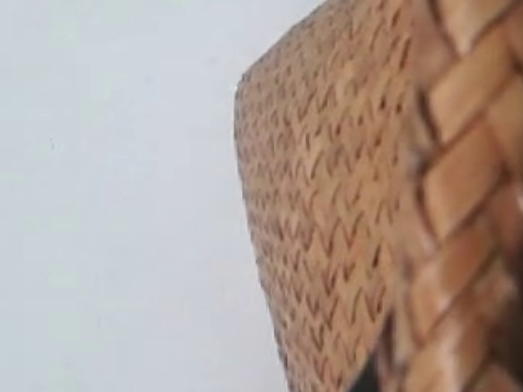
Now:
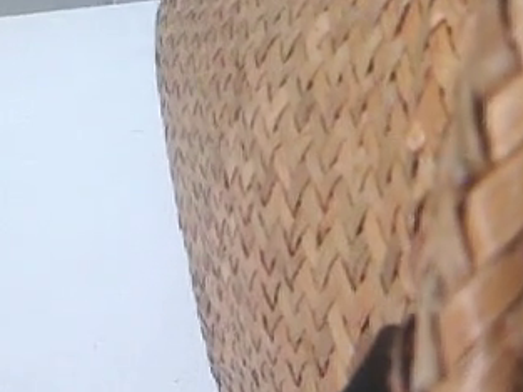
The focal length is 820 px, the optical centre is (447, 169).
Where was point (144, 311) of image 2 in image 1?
[226, 345]
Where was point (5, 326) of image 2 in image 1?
[85, 350]
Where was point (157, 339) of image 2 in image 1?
[237, 384]
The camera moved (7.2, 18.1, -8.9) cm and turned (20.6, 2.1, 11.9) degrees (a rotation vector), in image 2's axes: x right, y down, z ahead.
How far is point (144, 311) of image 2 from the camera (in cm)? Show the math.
In image 1: (226, 345)
Lens distortion: small
With the camera's turn undone = (226, 345) rotated by (-20.6, -2.1, -11.9) degrees = (235, 755)
Disparity in y = 755 − 311 = 444 px
Pixels from centre = 755 − 169 = 586 px
Depth = (focal length × move down − pixels from centre × move ahead) / disparity = (820 × 18.1 − 586 × (-8.9)) / 444 = (14842 − (-5215.4)) / 444 = 20057.4 / 444 = 45.2 cm
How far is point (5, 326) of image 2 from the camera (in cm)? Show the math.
In image 1: (85, 350)
Lens distortion: too large to triangulate
Depth by eye ≈ 42.8 cm
